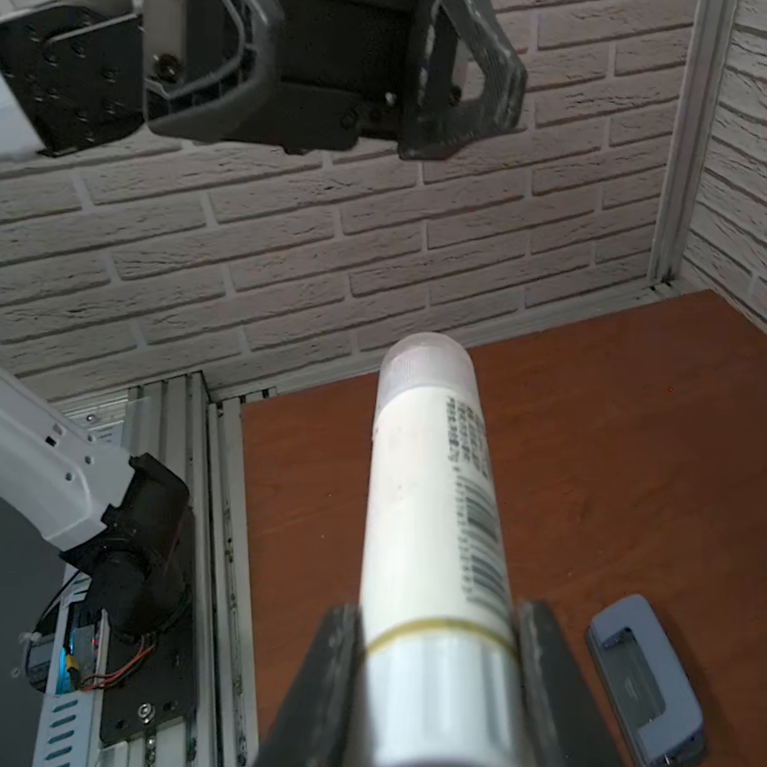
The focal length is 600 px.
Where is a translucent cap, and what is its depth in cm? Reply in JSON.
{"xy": [424, 362], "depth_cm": 15.1}
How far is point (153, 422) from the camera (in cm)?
73.4
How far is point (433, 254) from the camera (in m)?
0.843
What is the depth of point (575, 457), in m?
0.674
